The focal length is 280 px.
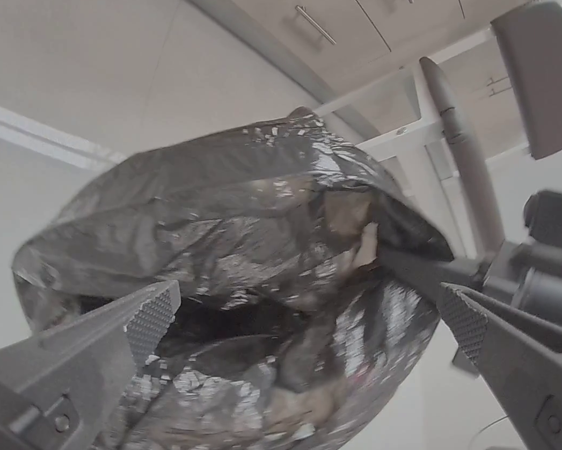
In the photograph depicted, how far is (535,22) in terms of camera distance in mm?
335

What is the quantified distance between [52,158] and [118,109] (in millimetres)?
140

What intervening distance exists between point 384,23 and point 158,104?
0.565m

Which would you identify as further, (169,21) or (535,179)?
(535,179)

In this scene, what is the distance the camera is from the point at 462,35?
0.544 metres

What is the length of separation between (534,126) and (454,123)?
0.484 meters

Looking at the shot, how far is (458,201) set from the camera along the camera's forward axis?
14.30 inches

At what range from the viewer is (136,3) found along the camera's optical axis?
1.367 feet

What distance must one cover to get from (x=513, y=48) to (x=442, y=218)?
444mm

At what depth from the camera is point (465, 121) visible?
268 mm

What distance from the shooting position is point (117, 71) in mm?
398

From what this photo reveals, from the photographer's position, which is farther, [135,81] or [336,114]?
[336,114]

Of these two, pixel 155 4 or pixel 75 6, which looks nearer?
pixel 75 6

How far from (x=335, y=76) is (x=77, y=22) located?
68.2 cm

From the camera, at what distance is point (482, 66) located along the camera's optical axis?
0.655m

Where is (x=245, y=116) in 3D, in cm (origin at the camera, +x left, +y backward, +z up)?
(9.1, -64.4, 26.2)

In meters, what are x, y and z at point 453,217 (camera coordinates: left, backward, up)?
(-0.260, -0.380, 0.000)

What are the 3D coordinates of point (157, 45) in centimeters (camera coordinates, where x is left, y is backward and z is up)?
(26.2, -45.9, 34.6)

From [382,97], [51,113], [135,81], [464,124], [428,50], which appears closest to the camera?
[464,124]

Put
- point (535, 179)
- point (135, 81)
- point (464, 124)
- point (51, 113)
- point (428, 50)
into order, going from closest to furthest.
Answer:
point (464, 124) < point (51, 113) < point (135, 81) < point (428, 50) < point (535, 179)

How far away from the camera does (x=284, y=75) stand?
0.799 metres

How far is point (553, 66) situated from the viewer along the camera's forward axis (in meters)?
0.376

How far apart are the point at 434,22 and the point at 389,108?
401 mm
